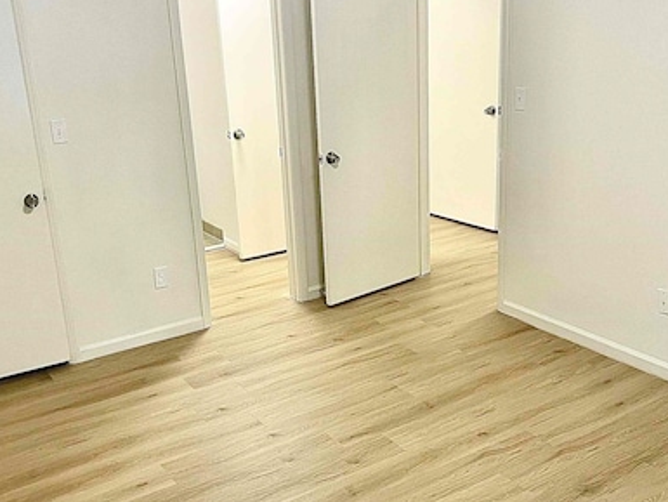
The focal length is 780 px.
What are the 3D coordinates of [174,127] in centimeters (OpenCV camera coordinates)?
(-84, -65, 414)

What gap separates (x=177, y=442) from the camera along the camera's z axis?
3318mm

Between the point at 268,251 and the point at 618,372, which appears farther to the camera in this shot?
the point at 268,251

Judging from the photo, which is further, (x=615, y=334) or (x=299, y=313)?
(x=299, y=313)

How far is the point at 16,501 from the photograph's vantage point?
2952 millimetres

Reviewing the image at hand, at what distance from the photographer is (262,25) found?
5.13 metres

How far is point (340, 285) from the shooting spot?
4736 millimetres

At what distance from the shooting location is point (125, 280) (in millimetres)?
4194

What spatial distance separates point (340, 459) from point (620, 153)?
191 centimetres

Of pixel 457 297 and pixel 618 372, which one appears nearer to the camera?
pixel 618 372

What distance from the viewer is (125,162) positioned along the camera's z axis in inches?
159

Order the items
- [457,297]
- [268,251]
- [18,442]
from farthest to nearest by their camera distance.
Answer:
[268,251] > [457,297] > [18,442]

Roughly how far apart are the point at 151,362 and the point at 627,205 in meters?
2.50

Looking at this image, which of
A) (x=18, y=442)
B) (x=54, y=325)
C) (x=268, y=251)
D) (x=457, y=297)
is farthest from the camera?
(x=268, y=251)

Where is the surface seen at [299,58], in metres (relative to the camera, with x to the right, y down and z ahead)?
(-0.20, -1.09, 4.47)

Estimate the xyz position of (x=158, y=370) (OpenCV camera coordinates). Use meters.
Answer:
(-0.90, 0.62, 4.00)

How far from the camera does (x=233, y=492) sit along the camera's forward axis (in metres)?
2.95

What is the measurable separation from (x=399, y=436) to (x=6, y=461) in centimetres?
166

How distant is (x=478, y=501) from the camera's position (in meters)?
2.82

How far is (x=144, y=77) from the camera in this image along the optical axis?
157 inches

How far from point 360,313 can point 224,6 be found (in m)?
2.37

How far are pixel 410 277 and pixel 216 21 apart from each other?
2210mm

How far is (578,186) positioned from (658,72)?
2.28 ft
